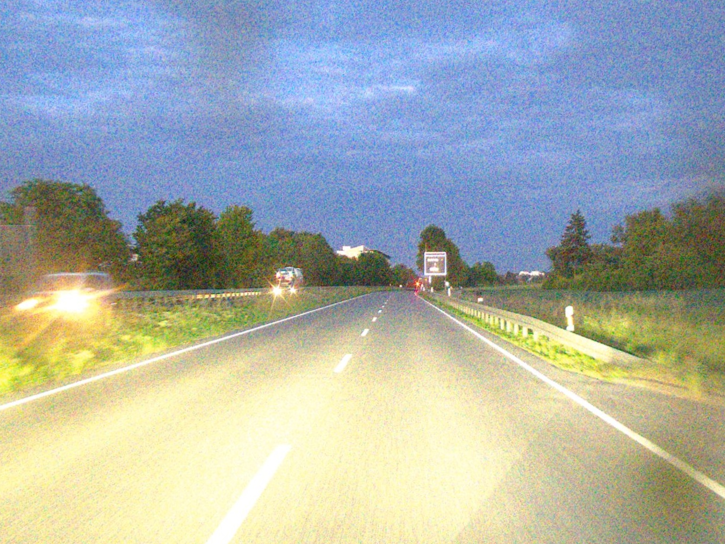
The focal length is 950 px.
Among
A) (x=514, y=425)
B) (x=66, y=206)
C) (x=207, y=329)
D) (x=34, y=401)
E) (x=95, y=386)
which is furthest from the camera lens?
(x=66, y=206)

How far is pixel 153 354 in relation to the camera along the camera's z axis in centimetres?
1965

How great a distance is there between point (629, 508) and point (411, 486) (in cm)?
166

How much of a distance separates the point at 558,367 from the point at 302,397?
22.2 ft

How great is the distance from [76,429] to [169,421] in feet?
3.29

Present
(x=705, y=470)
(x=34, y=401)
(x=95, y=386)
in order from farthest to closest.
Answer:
(x=95, y=386), (x=34, y=401), (x=705, y=470)

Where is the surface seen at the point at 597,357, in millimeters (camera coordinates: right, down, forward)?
(4738, 1652, 18978)

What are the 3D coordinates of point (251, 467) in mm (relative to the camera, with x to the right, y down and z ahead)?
(-918, 1537, 7941)

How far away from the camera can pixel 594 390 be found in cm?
1370

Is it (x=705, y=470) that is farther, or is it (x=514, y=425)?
(x=514, y=425)

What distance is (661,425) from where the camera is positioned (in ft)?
33.9

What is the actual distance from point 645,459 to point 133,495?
436cm

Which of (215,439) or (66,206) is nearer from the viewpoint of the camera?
(215,439)

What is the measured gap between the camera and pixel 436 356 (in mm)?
20265

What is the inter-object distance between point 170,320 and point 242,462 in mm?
18412

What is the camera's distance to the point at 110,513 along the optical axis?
6.39 m

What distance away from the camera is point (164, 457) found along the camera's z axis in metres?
8.31

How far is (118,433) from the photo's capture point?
31.5 ft

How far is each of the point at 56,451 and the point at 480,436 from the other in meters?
3.99

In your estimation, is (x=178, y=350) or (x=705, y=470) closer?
(x=705, y=470)

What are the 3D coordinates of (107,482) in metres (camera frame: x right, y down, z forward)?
(-1.93, 1.52, 7.36)

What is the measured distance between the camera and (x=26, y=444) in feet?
29.3

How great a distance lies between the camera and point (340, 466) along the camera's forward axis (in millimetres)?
8039
